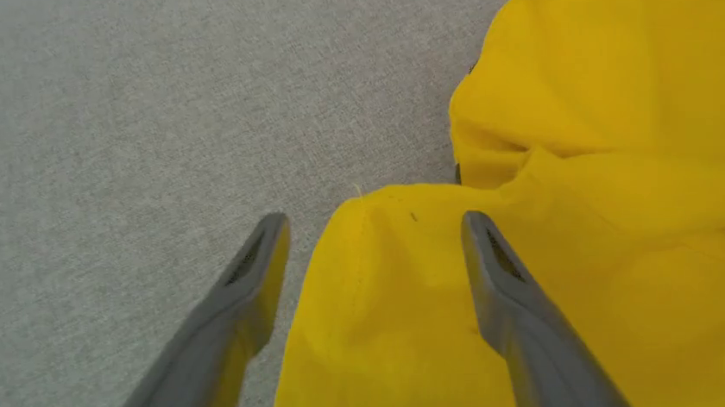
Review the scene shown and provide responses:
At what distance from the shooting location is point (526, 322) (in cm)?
7.3

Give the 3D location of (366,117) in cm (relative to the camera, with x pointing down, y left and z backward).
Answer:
(-3.4, -0.1, -16.7)

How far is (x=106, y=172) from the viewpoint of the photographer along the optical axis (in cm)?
17.4

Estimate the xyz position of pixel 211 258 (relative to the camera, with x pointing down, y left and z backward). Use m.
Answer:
(0.019, 0.052, -0.154)

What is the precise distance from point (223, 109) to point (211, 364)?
131 millimetres

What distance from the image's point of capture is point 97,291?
0.155 metres

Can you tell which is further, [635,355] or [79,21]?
[79,21]

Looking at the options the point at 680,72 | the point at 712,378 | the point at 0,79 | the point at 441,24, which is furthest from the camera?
the point at 0,79

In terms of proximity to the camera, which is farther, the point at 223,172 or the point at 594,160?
the point at 223,172

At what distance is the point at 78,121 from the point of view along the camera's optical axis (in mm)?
187

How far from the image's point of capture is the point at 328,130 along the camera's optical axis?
16.7 cm

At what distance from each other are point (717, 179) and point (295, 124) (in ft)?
0.486

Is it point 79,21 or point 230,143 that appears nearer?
point 230,143

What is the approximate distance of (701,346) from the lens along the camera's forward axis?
0.122 meters

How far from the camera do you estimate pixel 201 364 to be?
6.9 centimetres

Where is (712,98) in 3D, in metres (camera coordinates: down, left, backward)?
(-0.039, -0.131, -0.145)

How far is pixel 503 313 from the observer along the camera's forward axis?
0.256 feet

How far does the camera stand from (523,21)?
15.3 centimetres

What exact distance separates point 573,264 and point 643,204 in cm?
2.9

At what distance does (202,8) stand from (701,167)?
0.223 m

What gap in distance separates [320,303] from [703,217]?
120 millimetres

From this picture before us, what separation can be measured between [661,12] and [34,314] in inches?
10.45

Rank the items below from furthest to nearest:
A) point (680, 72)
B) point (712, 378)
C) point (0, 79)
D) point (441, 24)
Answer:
point (0, 79)
point (441, 24)
point (680, 72)
point (712, 378)
